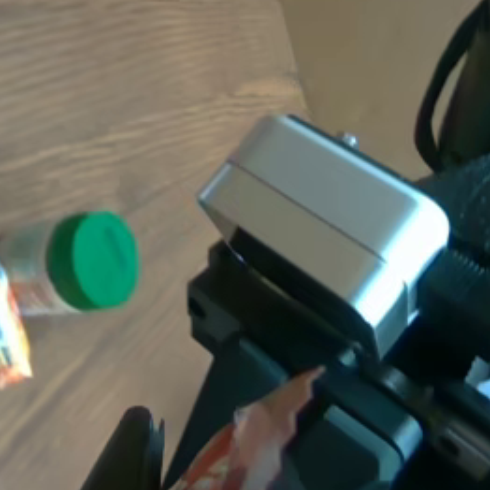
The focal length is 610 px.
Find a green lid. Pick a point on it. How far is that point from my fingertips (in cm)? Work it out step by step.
Where the fingertips would meet: pixel (175, 435), depth ≈ 9.5 cm
Green lid: pixel (94, 249), depth ≈ 39.6 cm
Forward = object depth - fingertip depth = 39.6 - 9.5 = 30.1 cm
Right of the fingertips ≈ -5.6 cm
Down from the fingertips ≈ -1.5 cm
Total distance = √(forward² + right² + down²) = √(30.1² + (-5.6)² + (-1.5)²) = 30.7 cm
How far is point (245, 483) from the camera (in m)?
0.067
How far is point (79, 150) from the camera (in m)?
0.524
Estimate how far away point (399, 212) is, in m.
0.104
